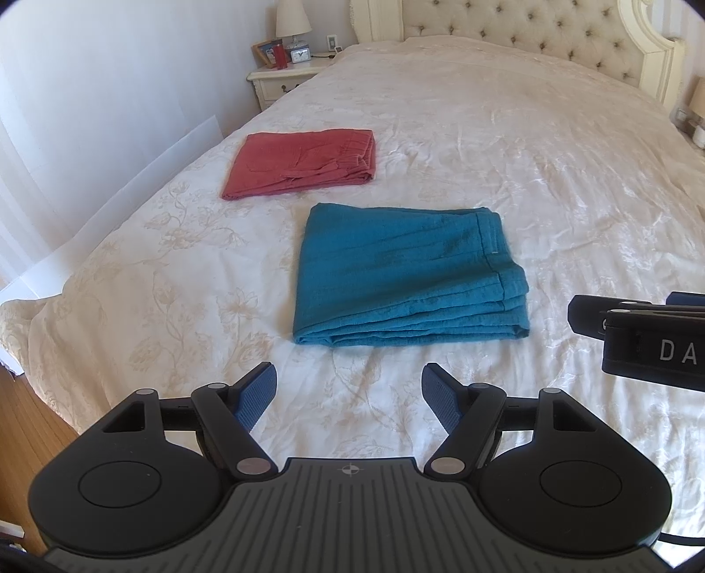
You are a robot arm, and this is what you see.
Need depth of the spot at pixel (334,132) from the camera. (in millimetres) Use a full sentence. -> The depth of the spot at pixel (334,132) is 679 mm.
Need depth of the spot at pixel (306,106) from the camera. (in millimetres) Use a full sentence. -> The depth of the spot at pixel (306,106) is 843 mm.
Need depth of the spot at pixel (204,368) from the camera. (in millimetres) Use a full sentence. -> The depth of the spot at pixel (204,368) is 397 mm.
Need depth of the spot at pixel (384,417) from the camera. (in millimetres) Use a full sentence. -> The depth of the spot at pixel (384,417) is 350 mm.
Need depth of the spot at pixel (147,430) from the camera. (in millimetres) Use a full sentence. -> The depth of the spot at pixel (147,430) is 66 mm.
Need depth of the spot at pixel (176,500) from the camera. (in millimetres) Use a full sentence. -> The depth of the spot at pixel (176,500) is 47 mm.
